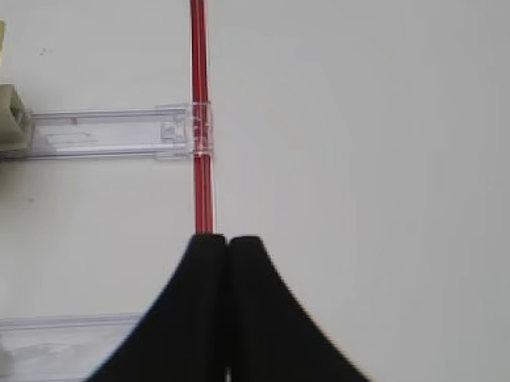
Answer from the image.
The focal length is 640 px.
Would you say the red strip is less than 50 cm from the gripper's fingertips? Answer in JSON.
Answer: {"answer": true}
